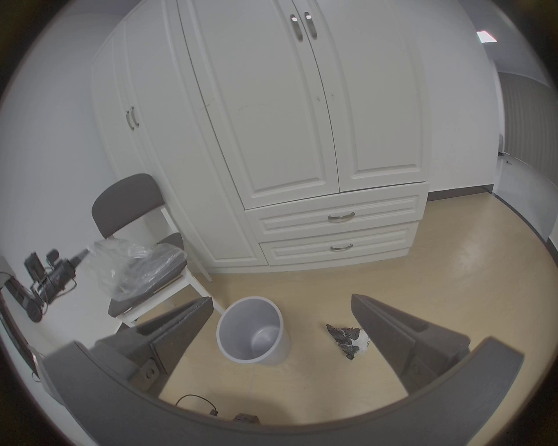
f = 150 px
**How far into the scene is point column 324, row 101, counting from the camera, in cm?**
38.0 centimetres

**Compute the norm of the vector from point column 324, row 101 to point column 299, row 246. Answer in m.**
0.600 metres

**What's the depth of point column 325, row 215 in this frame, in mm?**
597 millimetres

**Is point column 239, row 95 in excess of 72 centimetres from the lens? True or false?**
false

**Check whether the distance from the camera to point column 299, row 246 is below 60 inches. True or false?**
true

